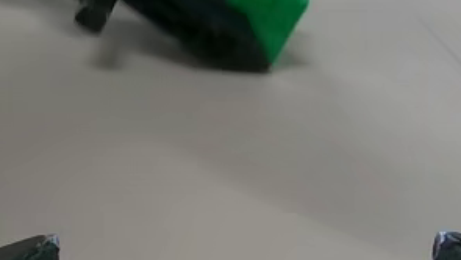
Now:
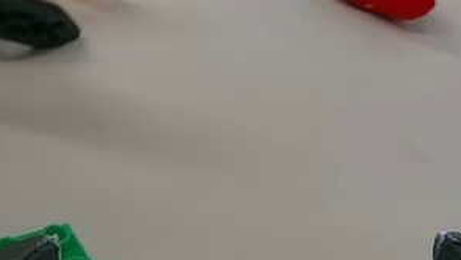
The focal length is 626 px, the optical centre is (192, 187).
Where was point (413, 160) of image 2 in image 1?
out of view
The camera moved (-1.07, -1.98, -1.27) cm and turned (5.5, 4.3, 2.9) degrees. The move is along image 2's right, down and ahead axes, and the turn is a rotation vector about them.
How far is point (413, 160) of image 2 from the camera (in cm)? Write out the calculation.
Match in image 1: out of view, so can't triangulate
Depth ≈ 34.3 cm
